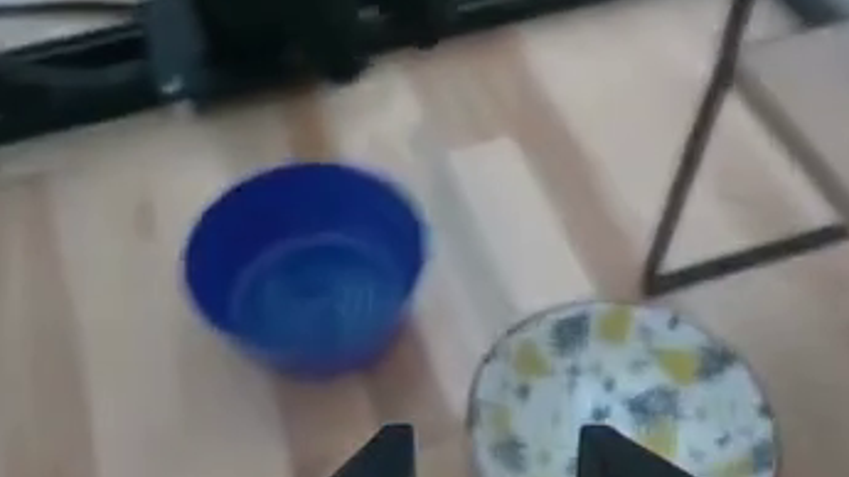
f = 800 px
the blue mini bowl near (306,239) physical width (inches): 4.4
farther from lens, the patterned bowl near (596,362) or the blue mini bowl near (306,239): blue mini bowl
